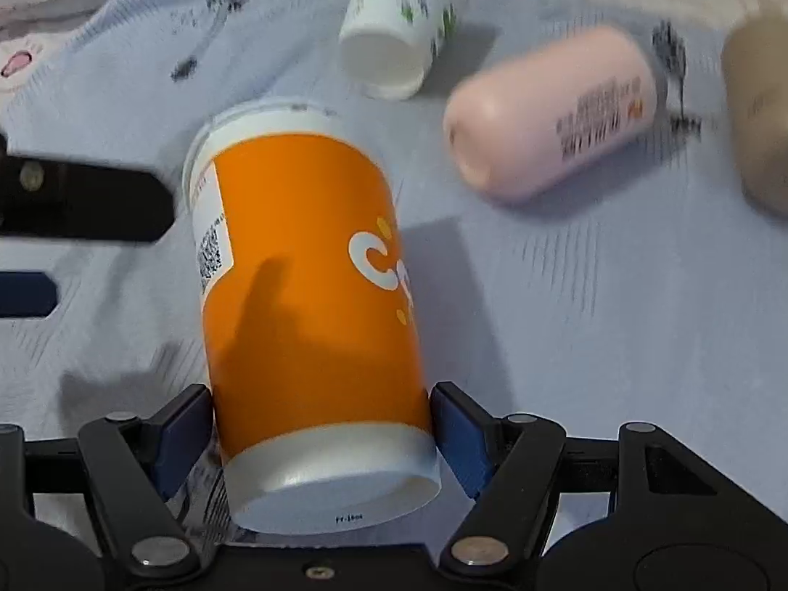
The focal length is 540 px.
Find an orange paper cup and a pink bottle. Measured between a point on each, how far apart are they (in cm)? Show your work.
Orange paper cup: pixel (310, 292), depth ~ 12.7 cm
Pink bottle: pixel (549, 114), depth ~ 20.6 cm
Offset across the image ~ 12.3 cm
Depth offset = 20.6 - 12.7 = 7.9 cm
Total distance = sqrt(offset across the image**2 + depth offset**2) = sqrt(12.3**2 + 7.9**2) = 14.6 cm
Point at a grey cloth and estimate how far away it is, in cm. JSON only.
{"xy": [571, 336], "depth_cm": 20.8}
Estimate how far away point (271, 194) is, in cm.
13.9
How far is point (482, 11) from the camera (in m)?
0.329
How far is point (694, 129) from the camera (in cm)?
24.9
